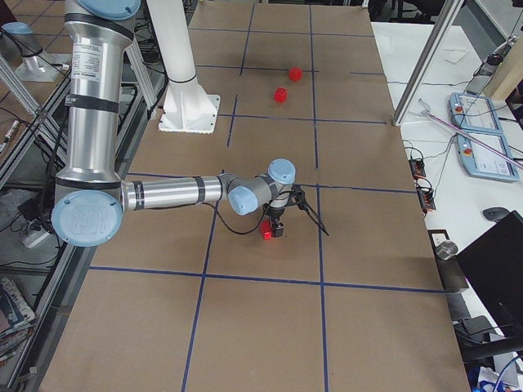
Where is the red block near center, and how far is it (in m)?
(280, 94), 1.518 m
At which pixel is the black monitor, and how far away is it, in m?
(493, 265), 0.859 m
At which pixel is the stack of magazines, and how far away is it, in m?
(17, 319), 1.523 m
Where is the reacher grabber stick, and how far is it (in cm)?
(426, 112), 164.1 cm
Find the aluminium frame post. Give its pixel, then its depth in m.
(449, 14), 1.020 m
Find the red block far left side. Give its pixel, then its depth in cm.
(295, 73), 162.1 cm
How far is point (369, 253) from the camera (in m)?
1.07
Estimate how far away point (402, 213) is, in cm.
116.1
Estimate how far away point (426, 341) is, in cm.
90.7
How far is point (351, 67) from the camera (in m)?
1.72
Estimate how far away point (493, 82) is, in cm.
168.3
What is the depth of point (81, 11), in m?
0.52
